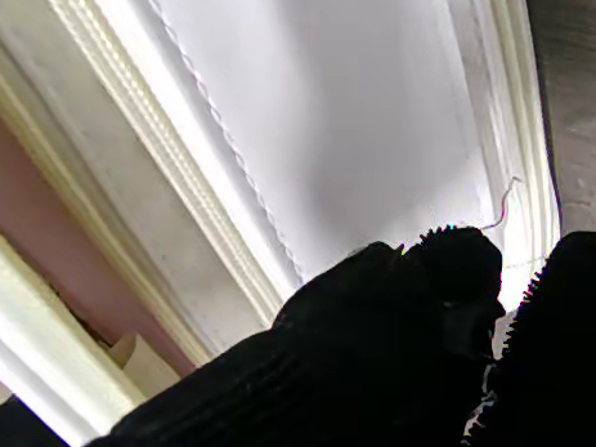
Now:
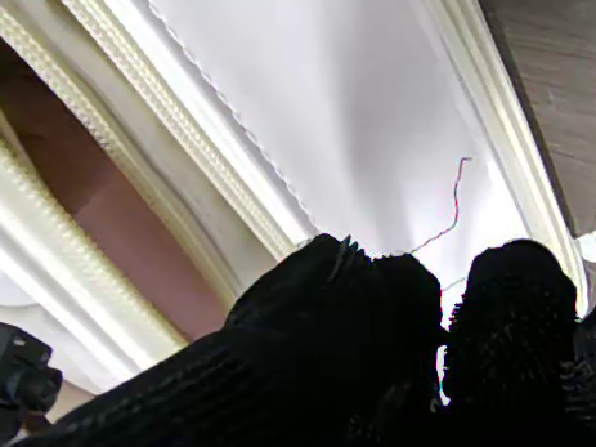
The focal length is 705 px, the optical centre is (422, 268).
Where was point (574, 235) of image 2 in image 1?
out of view
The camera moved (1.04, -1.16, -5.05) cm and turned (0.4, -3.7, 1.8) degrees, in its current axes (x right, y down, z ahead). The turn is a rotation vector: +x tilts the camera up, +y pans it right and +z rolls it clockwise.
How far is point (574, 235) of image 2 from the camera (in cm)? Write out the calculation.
Same point in image 1: out of view, so can't triangulate
Depth ≈ 21.7 cm
